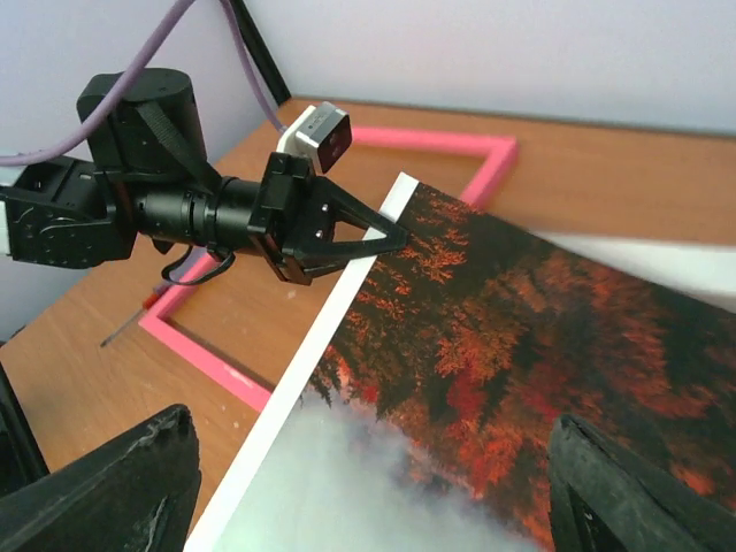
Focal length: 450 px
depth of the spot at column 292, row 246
12.2in.

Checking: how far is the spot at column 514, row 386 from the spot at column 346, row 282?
5.3in.

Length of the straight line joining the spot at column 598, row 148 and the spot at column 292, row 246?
16.2in.

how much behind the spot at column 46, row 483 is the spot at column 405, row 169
22.7in.

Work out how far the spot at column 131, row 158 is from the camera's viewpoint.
11.7in.

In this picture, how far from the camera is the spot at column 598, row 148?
20.7in.

